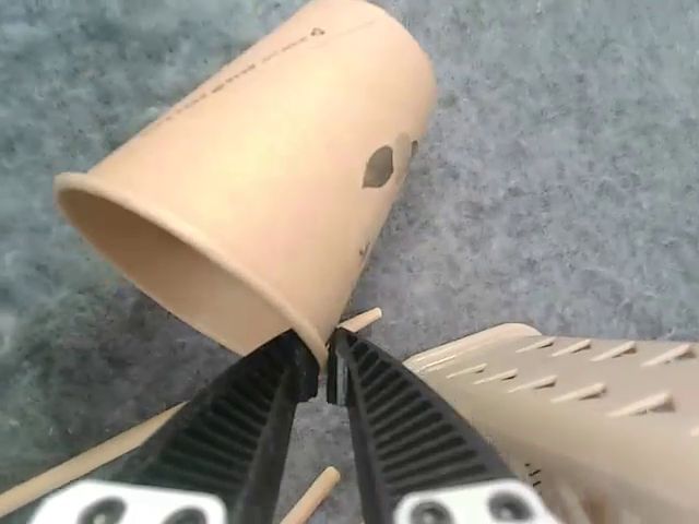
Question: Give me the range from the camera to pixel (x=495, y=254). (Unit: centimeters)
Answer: 19.9

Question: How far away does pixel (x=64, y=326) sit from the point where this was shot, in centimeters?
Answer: 15.0

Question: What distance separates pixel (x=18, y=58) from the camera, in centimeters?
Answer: 15.4

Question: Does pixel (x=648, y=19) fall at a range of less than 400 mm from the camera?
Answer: Yes.

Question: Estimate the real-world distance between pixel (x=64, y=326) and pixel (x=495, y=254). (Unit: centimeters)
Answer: 15.4

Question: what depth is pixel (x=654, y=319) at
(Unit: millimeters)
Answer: 221

